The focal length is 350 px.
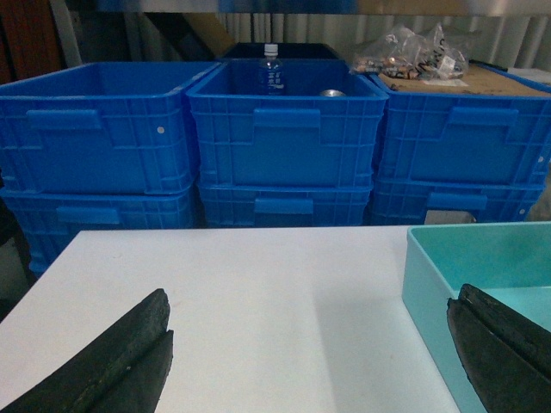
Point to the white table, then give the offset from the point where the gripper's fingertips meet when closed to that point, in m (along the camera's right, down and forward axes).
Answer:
(257, 301), offset (-0.043, 0.087, 0.348)

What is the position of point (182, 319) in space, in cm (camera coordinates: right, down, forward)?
(-12.3, 12.5, 42.1)

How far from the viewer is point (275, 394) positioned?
0.337 metres

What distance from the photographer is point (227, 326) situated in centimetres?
41.1

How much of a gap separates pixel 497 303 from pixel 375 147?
0.582 meters

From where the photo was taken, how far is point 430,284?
35.5 centimetres

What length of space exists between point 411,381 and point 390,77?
600mm

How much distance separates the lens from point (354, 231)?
584mm

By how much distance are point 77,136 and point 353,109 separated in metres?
0.421

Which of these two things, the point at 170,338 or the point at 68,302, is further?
the point at 68,302

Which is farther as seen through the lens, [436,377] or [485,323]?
[436,377]

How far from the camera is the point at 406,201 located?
66.4cm

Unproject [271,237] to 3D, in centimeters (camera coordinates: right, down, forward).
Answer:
(-2.1, 3.5, 56.8)

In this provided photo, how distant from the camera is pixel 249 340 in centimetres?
39.3

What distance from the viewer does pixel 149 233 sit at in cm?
57.6

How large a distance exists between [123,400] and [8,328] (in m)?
0.449

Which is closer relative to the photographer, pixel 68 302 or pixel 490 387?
pixel 490 387

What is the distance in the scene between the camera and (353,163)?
0.592 metres
